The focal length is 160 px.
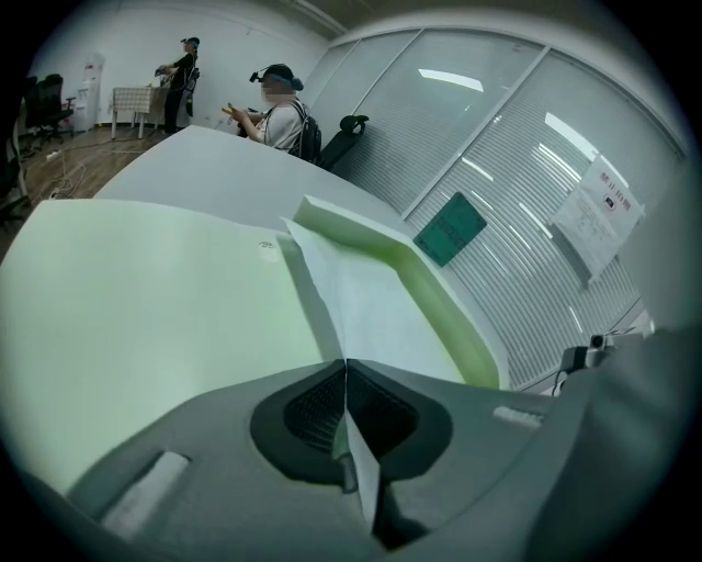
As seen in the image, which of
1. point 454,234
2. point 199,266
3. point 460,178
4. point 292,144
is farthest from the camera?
point 292,144

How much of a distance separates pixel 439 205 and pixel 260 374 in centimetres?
97.1

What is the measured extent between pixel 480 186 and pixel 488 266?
1.281ft

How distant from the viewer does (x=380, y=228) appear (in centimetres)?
23.9

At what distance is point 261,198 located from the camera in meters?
0.231

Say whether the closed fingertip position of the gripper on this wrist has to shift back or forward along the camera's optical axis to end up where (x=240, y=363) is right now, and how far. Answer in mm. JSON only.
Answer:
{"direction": "back", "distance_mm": 21}

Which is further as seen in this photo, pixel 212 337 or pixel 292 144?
pixel 292 144

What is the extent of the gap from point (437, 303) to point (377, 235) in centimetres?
13.8

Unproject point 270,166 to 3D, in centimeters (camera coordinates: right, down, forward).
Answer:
(-19.5, -28.2, 34.5)

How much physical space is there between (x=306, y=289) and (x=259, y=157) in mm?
438

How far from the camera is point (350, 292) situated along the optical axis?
0.182 metres

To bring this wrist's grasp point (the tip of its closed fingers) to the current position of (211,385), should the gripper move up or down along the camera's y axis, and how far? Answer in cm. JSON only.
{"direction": "down", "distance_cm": 2.4}

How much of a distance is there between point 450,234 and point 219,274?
0.692m

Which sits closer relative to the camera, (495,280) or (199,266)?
(199,266)

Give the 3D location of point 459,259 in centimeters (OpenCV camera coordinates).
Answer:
(53.5, -9.4, 71.6)

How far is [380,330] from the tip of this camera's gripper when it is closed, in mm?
66

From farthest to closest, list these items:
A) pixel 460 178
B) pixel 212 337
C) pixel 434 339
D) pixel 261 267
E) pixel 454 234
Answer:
pixel 460 178 → pixel 454 234 → pixel 434 339 → pixel 261 267 → pixel 212 337

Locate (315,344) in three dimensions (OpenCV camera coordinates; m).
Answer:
(-0.028, 0.054, 0.131)

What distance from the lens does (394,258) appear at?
280 mm

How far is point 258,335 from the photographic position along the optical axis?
11.8 centimetres

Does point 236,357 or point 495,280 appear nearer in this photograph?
point 236,357

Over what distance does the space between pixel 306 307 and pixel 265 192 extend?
23.2cm

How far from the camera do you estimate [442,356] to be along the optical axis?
0.201 metres

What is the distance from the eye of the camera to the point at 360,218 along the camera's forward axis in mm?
220

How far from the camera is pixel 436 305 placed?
0.778ft

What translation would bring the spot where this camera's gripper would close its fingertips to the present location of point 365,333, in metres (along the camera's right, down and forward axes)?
(0.009, 0.000, 0.048)

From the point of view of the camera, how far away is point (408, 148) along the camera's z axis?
2.806 ft
